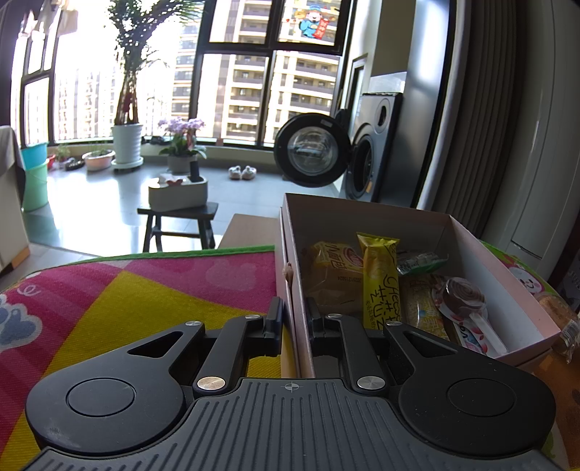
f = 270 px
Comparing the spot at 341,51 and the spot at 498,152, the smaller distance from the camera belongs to the spot at 498,152.
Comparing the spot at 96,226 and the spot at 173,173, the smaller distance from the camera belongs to the spot at 96,226.
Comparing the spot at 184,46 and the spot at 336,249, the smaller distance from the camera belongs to the spot at 336,249.
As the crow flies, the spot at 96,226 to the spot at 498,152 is 193 cm.
